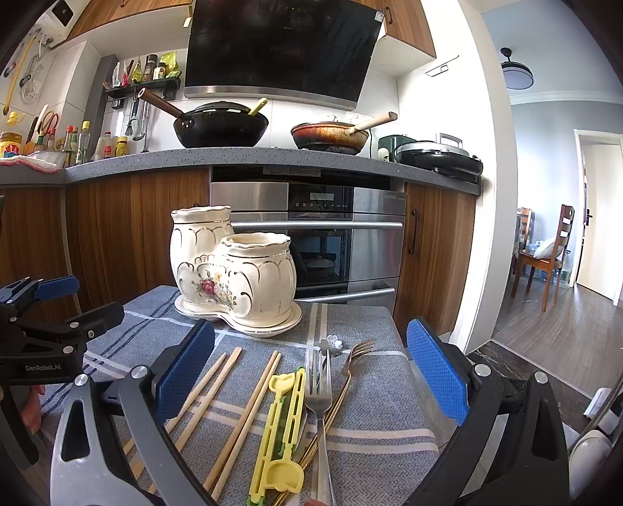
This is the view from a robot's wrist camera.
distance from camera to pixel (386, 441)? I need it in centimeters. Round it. The camera is 13 cm from pixel (386, 441).
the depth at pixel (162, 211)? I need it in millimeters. Close to 516 mm.
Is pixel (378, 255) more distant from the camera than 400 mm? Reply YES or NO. YES.
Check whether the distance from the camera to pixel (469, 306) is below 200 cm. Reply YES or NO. YES.
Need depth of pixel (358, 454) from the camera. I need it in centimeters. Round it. Roughly 12 cm.
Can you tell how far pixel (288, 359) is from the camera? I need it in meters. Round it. About 0.24 m.
